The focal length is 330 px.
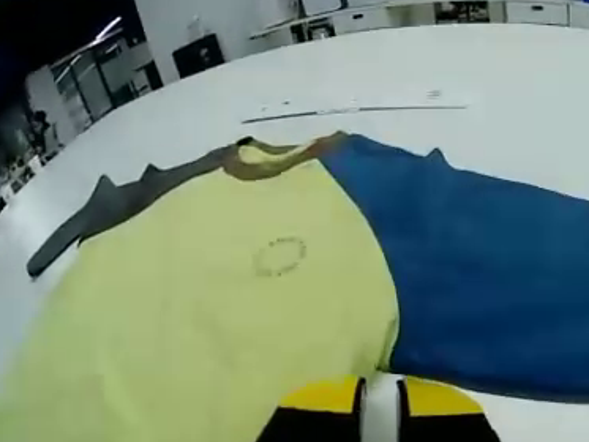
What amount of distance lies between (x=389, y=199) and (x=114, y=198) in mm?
332

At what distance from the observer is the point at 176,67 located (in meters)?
2.535

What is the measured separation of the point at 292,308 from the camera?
0.165 meters

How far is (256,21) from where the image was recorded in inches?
100.20

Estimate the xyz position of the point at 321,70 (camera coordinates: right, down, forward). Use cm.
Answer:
(3.9, -27.5, 56.5)

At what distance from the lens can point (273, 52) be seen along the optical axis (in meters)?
0.940

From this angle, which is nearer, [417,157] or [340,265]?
[340,265]

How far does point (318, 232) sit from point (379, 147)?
0.104 metres

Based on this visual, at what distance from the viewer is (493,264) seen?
5.50 inches

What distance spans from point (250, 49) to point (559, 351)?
2986 mm

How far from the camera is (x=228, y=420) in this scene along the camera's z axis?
13.0 centimetres

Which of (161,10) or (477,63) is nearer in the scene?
(477,63)

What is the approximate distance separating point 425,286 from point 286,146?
217 millimetres

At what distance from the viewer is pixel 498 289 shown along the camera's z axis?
0.128 metres

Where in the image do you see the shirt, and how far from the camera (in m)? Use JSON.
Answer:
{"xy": [231, 308], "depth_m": 0.181}

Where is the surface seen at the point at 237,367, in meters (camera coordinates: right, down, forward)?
(-0.030, 0.070, 0.150)

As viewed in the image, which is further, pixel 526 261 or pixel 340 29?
pixel 340 29

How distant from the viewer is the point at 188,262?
230 millimetres
